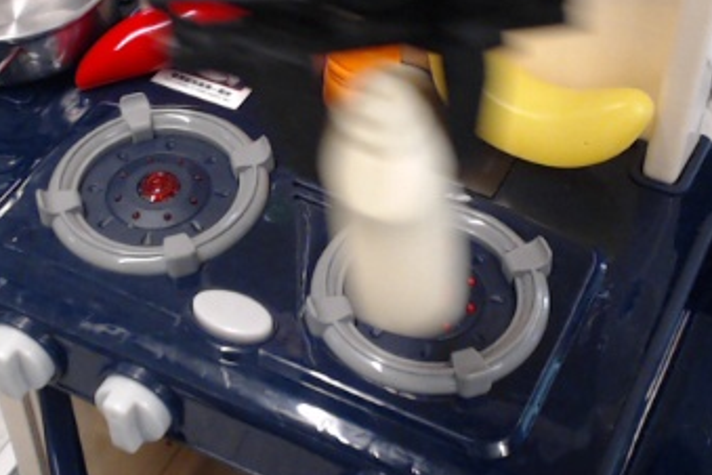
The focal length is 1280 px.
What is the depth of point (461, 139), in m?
0.33
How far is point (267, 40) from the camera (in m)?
0.30
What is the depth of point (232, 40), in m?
0.30
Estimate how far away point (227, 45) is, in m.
0.30
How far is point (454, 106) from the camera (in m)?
0.32
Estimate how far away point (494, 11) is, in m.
0.31
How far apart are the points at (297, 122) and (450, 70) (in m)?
0.04
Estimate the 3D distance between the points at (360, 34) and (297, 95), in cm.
2.1
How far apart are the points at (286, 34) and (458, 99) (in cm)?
4.7
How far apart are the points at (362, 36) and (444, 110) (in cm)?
2.9
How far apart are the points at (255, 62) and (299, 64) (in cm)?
3.1
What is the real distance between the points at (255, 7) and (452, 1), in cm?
4.7
